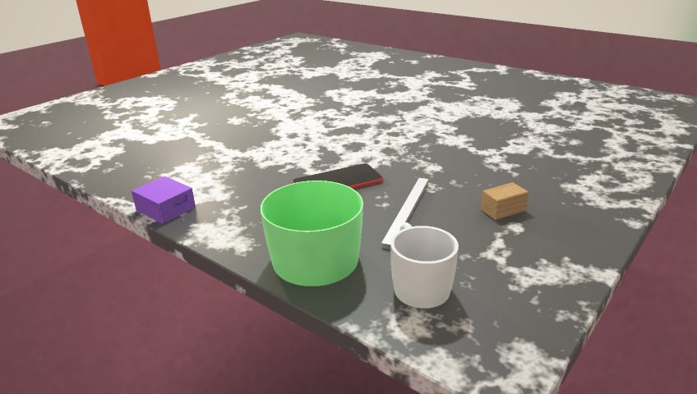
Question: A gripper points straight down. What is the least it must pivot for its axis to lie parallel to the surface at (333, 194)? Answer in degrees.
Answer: 3

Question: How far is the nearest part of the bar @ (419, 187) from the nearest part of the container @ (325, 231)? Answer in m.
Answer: 0.035

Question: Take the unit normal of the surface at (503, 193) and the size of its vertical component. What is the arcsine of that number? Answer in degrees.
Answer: 89

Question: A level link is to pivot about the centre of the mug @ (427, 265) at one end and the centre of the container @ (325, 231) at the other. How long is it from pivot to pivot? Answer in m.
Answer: 0.152

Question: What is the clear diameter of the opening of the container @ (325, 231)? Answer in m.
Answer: 0.126

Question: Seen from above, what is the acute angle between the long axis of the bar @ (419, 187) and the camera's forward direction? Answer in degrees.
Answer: 21

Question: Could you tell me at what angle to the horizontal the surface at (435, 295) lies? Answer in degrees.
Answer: 83

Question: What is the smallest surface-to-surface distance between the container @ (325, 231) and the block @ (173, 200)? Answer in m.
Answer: 0.184

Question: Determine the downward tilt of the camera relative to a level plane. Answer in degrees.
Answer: 29

